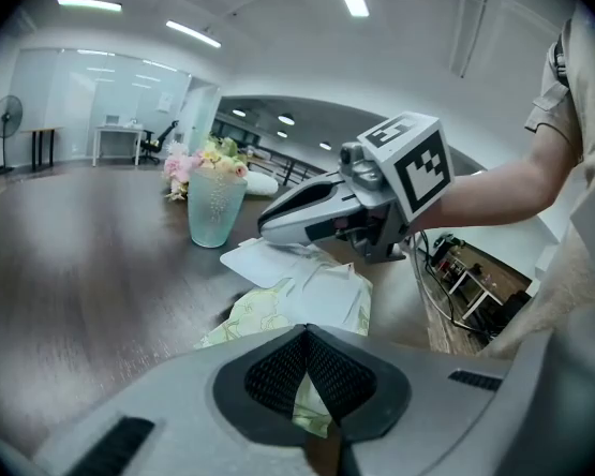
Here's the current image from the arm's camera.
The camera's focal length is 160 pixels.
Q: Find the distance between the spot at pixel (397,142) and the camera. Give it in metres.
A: 0.112 m
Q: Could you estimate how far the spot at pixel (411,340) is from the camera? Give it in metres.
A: 0.194 m
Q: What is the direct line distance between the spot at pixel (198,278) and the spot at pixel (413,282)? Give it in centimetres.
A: 51.7 cm
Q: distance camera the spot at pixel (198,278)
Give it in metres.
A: 0.164 m
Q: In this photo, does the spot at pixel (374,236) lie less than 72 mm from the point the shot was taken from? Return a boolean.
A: False
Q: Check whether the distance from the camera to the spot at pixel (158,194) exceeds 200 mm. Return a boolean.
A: True
